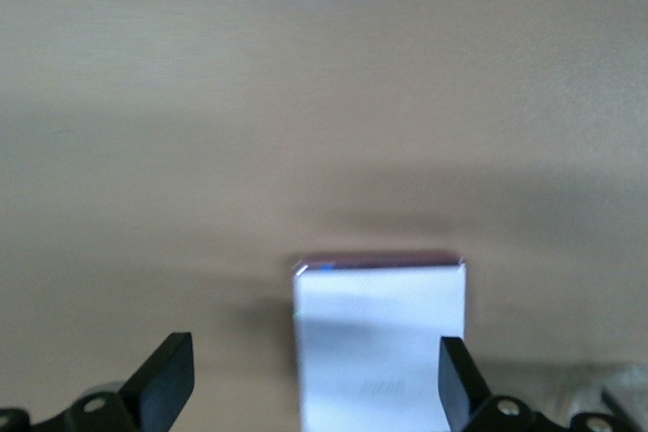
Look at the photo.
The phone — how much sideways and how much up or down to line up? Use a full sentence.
For a straight-on approach to the phone, shift the end effector 1 inch to the right and 0 inches up.
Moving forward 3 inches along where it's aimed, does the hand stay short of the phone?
nope
